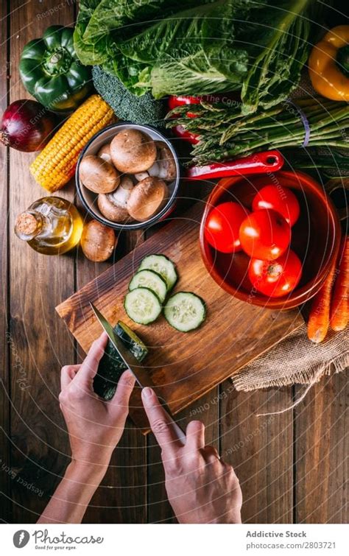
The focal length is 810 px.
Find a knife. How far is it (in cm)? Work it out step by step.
Pixel: (135, 370)
Edge pixels: (90, 302), (185, 440)
Size in pixels = sqrt((185 - 90)^2 + (440 - 302)^2) = 168 px
Physical size: about 20.4 cm
Distance from the camera = focal length * physical size / size in pixels = 810 * 20.4 / 168 = 98.4 cm
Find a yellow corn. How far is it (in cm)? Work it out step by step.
Pixel: (71, 143)
Edge pixels: (40, 184), (103, 100)
Size in pixels = sqrt((103 - 40)^2 + (184 - 100)^2) = 105 px
Physical size: about 13.1 cm
Distance from the camera = focal length * physical size / size in pixels = 810 * 13.1 / 105 = 101.1 cm
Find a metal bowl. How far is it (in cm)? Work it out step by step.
Pixel: (93, 196)
Edge pixels: (112, 124), (137, 229)
Size in pixels = sqrt((137 - 112)^2 + (229 - 124)^2) = 108 px
Physical size: about 13.1 cm
Distance from the camera = focal length * physical size / size in pixels = 810 * 13.1 / 108 = 98.2 cm
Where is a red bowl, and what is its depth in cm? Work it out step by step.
Pixel: (303, 238)
Edge pixels: (210, 275), (334, 208)
Size in pixels = sqrt((334 - 210)^2 + (275 - 208)^2) = 141 px
Physical size: about 16.7 cm
Distance from the camera = focal length * physical size / size in pixels = 810 * 16.7 / 141 = 95.9 cm
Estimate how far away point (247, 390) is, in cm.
103.3
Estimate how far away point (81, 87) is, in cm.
100.7
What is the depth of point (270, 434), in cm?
104.7
